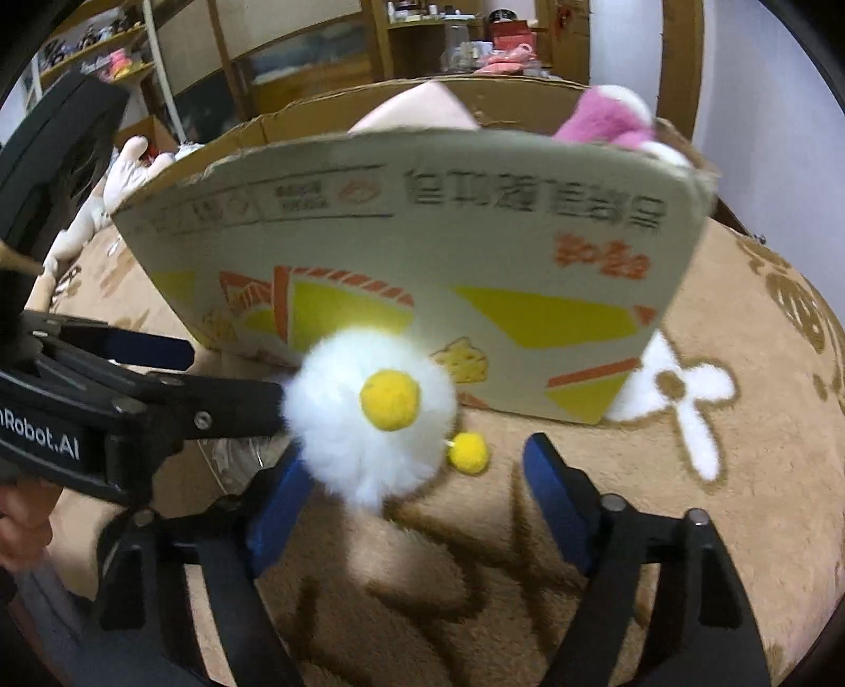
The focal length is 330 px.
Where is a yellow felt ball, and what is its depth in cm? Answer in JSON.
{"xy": [388, 397], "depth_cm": 7.7}
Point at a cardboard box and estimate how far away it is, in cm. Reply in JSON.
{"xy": [532, 261], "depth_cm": 6.7}
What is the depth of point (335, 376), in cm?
9.5
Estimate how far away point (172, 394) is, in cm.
6.4
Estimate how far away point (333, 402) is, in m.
0.091
